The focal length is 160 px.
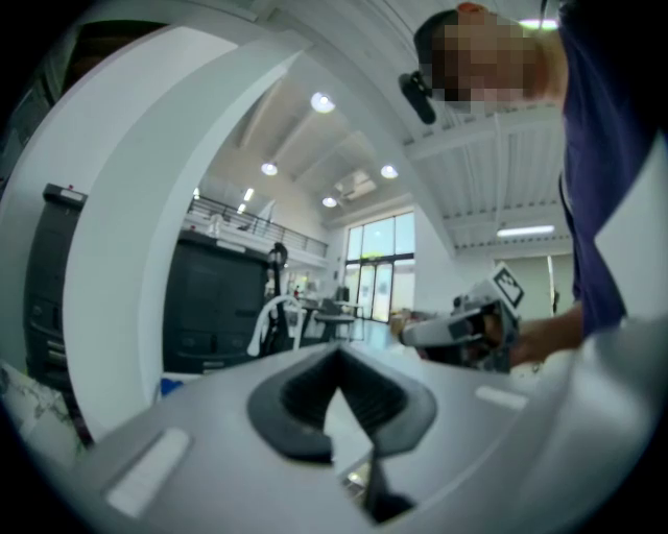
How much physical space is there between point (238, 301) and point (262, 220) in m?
5.993

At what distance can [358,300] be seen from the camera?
6.250m

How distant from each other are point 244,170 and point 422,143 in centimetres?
602.2

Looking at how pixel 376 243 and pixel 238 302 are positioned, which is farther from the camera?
pixel 376 243

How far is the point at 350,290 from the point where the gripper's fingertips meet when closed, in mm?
6608

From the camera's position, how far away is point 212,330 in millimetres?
577

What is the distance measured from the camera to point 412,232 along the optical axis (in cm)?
529.0

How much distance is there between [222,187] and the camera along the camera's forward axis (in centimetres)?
451.1

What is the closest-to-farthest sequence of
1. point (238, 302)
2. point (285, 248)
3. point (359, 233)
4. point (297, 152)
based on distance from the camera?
point (238, 302) → point (285, 248) → point (297, 152) → point (359, 233)

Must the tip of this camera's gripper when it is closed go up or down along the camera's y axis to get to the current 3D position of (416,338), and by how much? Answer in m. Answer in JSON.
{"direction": "down", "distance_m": 0.023}

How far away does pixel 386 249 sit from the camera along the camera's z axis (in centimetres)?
588.4

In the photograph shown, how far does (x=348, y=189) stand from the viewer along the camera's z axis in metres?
5.310

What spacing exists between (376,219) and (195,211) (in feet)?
22.354

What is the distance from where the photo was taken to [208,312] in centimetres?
57.2

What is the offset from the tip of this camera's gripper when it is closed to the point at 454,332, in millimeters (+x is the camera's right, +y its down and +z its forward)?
(124, 15, 35)

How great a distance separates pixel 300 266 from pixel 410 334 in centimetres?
713.9

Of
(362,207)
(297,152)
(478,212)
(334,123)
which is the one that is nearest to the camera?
(478,212)

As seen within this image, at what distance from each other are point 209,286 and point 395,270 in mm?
5591

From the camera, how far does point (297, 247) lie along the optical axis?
6.784 metres

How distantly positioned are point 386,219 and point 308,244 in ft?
11.877

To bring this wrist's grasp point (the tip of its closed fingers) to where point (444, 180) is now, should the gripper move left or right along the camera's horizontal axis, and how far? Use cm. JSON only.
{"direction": "right", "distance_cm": 156.4}

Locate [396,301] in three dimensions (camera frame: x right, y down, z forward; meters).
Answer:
(2.084, 1.095, 5.211)

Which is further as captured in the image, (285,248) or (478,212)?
(478,212)

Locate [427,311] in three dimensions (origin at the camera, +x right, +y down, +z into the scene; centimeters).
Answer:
(267.8, 120.0, 417.0)

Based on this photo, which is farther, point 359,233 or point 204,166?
point 359,233

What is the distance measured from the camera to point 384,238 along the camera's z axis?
6.047 m

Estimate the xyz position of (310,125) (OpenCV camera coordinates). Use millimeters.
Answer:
(-780, -4455, 3796)
